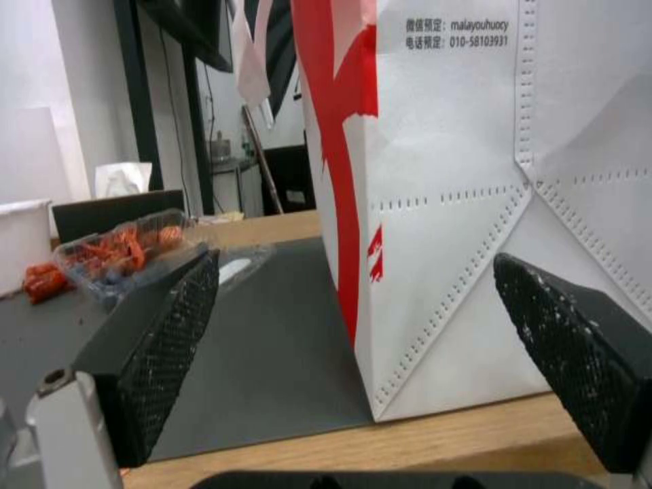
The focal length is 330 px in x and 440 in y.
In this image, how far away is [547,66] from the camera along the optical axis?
6.29 inches

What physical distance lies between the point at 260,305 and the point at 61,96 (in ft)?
2.350

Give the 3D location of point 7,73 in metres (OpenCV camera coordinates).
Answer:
(-0.703, -0.280, 0.715)

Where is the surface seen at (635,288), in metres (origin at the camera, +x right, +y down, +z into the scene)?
(0.171, 0.019, 0.178)

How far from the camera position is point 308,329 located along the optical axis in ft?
0.971

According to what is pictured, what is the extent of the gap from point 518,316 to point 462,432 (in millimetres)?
81

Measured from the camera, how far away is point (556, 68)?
16.0 centimetres

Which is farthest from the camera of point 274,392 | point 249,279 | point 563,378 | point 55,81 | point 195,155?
point 195,155

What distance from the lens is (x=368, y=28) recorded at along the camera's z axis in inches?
5.88

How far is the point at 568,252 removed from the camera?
0.174 metres

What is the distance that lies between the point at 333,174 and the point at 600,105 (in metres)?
0.147

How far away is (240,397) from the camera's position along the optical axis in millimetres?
225

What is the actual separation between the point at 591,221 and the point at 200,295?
0.195 metres

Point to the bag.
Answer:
(441, 204)

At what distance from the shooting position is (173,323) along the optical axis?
0.088m

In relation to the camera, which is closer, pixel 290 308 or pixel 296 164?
pixel 290 308

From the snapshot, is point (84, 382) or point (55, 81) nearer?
point (84, 382)

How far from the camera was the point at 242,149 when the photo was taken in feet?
8.484
